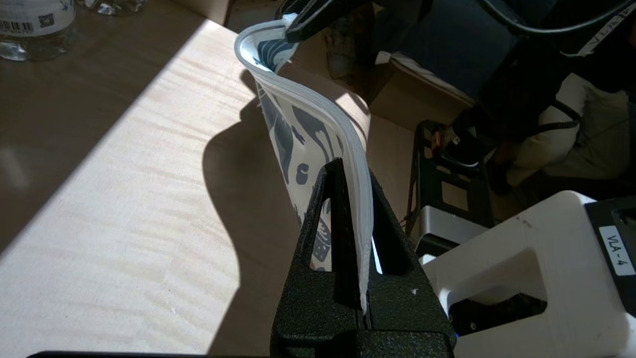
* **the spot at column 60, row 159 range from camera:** 0.212 m
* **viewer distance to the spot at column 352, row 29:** 1.715 m
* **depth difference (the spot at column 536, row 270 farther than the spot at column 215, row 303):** 0.123 m
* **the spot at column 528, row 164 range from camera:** 1.362 m
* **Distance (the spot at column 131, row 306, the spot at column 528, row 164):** 1.527 m
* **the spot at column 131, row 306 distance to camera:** 0.185 m
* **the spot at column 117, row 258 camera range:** 0.195 m
